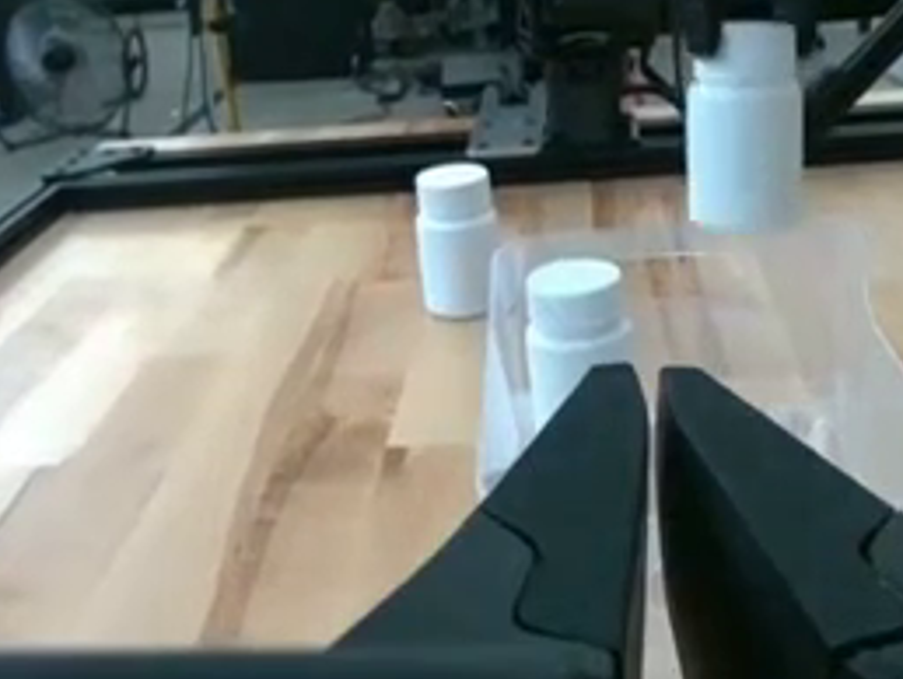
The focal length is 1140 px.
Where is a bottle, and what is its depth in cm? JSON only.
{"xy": [453, 187], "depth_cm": 56.4}
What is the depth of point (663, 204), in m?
0.713
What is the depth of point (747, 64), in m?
0.394
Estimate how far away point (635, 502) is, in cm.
7.7
